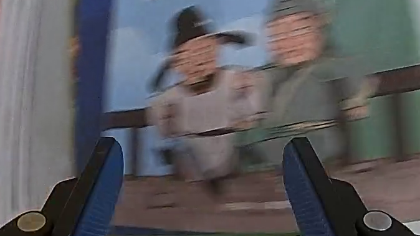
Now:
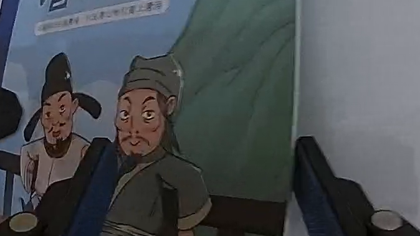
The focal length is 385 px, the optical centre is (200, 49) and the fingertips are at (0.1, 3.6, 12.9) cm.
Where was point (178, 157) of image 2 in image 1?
[334, 56]
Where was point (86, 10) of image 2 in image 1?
out of view
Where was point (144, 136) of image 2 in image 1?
[303, 51]
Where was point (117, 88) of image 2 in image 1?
[259, 21]
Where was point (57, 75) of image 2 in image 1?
[188, 24]
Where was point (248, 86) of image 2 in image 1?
out of view
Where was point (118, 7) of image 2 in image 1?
out of view
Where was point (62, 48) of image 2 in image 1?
[190, 2]
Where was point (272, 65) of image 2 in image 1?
out of view
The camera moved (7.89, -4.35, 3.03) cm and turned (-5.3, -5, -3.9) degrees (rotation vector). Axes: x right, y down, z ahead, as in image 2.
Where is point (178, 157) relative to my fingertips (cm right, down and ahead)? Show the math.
Same point in image 1: (334, 56)
Lens distortion: small
Corrected for the turn = (334, 56) rotated by (5.3, 5, 3.9) degrees = (374, 31)
Parallax in x = 374 - 178 = 196 px
Pixels from centre = 374 - 200 = 174 px
Depth = (focal length * move right - pixels from centre * move ahead) / parallax = (385 * 7.89 - 174 * 3.03) / 196 = (3037.65 - 527.22) / 196 = 2510.43 / 196 = 12.8 cm
Right of the camera = (x - centre x) * depth / focal length = (178 - 200) * 12.8 / 385 = -0.7 cm
Down from the camera = (y - centre y) * depth / focal length = (157 - 49) * 12.8 / 385 = 3.6 cm
From the fingertips = (right, down, depth) - fingertips = (-0.7, 3.6, 12.8) - (0.1, 3.6, 12.9) = (-0.8, 0.0, -0.1) cm
Is that point where the fingertips would close? yes
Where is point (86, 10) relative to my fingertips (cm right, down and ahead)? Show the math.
Same point in image 1: out of view, so can't triangulate
Depth: about 17.5 cm
Right of the camera = (x - centre x) * depth / focal length = (86 - 200) * 17.5 / 385 = -5.2 cm
Down from the camera = (y - centre y) * depth / focal length = (10 - 49) * 17.5 / 385 = -1.8 cm
From the fingertips = (right, down, depth) - fingertips = (-5.2, -1.8, 17.5) - (0.1, 3.6, 12.9) = (-5.3, -5.4, 4.6) cm
Is that point where the fingertips would close? no
